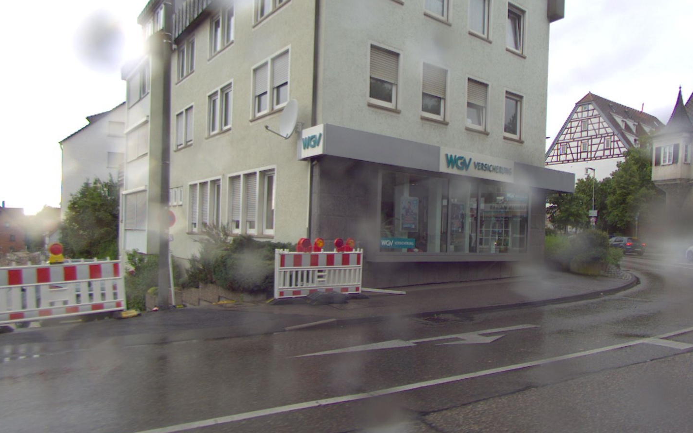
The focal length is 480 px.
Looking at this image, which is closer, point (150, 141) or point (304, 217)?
point (304, 217)

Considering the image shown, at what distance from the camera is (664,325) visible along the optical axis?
8159 millimetres

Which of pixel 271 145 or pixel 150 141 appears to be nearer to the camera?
pixel 271 145

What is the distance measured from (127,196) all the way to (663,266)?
40.6m

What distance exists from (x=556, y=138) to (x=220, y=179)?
212 feet

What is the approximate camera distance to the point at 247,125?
14.6 m

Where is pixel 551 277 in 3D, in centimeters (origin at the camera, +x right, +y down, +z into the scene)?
(669, 193, 1547)

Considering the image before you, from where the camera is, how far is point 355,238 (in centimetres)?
1101

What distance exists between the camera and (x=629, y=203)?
49.2 meters

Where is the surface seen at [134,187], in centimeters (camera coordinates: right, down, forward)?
(-994, -128, 2248)

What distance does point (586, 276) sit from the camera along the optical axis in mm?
16289

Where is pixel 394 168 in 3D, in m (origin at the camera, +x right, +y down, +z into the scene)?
(1.24, -1.19, 12.38)

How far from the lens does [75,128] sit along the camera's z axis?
42550mm

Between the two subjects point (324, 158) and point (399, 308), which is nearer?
point (399, 308)

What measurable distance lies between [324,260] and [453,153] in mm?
5078

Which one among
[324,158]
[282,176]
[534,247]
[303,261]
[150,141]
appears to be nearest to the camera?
[303,261]

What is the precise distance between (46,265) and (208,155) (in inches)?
363

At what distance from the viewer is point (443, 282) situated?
13.4 metres

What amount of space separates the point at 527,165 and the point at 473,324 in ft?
17.4

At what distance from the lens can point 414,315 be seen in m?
9.21

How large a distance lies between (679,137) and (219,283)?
3894 centimetres

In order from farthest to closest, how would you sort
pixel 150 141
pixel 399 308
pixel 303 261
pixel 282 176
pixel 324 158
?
pixel 150 141 → pixel 282 176 → pixel 324 158 → pixel 303 261 → pixel 399 308

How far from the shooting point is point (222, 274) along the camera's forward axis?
11199 millimetres
